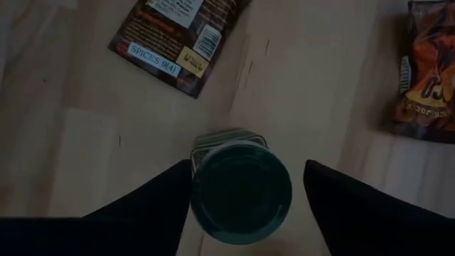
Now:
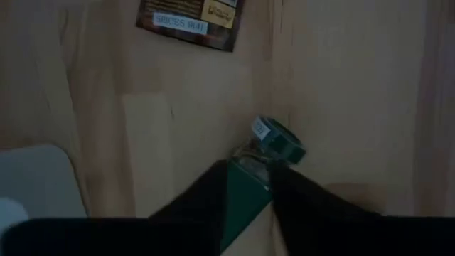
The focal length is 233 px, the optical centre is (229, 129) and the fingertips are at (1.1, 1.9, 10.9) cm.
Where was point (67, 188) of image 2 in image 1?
out of view
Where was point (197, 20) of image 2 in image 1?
[172, 62]
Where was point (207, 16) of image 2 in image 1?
[182, 61]
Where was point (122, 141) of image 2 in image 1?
[50, 157]
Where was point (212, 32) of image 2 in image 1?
[182, 76]
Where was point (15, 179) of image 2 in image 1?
out of view
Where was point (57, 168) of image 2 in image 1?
out of view
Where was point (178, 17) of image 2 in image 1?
[154, 54]
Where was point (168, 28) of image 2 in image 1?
[141, 61]
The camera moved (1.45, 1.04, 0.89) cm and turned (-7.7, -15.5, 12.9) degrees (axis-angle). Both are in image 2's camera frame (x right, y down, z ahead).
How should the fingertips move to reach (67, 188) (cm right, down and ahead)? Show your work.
In image 1: out of view, so can't triangulate
Depth: about 20.9 cm
Right of the camera: about -14.7 cm
Down from the camera: about 5.3 cm
Offset = (right, down, depth) - fingertips = (-14.7, 5.3, 20.9) - (1.1, 1.9, 10.9) = (-15.8, 3.4, 10.0) cm
Between the fingers? no
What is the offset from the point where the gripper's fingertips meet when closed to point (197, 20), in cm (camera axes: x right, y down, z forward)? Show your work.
In image 1: (172, 62)
Lens distortion: small
With the camera's turn undone = (172, 62) rotated by (7.7, 15.5, -12.9) degrees = (218, 38)
Disparity in x = 218 - 197 = 21 px
Pixels from centre = 218 - 229 = -11 px
Depth = (focal length * move right - pixels from centre * move ahead) / disparity = (233 * 1.45 - (-11) * 0.89) / 21 = (337.85 - (-9.79)) / 21 = 347.64 / 21 = 16.6 cm
Right of the camera: about -2.2 cm
Down from the camera: about -7.9 cm
Offset = (right, down, depth) - fingertips = (-2.2, -7.9, 16.6) - (1.1, 1.9, 10.9) = (-3.3, -9.8, 5.7) cm
Between the fingers? no
